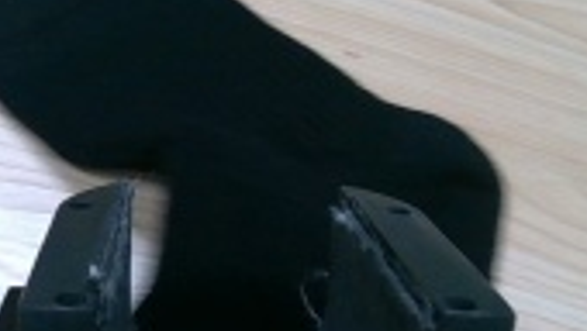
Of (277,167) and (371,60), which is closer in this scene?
(277,167)

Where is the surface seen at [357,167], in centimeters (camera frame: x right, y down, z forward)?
(1.5, 0.1, 19.3)

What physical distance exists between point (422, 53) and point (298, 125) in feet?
0.15

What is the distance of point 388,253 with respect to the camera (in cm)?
8.5

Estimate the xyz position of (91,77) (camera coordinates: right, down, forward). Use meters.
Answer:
(-0.053, -0.023, 0.193)

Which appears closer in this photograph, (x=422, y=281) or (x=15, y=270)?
(x=422, y=281)

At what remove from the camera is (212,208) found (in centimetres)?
17.3

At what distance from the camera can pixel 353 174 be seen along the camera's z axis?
7.55 inches

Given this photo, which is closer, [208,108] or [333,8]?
[208,108]

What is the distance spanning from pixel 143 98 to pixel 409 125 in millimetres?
69

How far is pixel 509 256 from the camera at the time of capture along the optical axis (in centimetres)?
18.4

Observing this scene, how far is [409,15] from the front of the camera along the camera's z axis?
0.752ft

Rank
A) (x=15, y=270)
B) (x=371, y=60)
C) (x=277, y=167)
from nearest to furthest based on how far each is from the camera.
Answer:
(x=15, y=270) → (x=277, y=167) → (x=371, y=60)

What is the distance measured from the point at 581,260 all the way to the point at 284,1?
0.11m

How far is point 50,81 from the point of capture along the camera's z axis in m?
0.19

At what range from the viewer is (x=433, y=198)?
0.19 m

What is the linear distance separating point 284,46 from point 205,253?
0.07 m

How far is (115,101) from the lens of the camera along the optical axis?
19.0cm

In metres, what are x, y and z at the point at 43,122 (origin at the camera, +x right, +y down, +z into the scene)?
(-0.063, -0.011, 0.183)

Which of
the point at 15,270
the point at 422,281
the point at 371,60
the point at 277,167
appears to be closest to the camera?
the point at 422,281

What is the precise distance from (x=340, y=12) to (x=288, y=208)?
0.08 metres

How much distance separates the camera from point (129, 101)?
190 mm
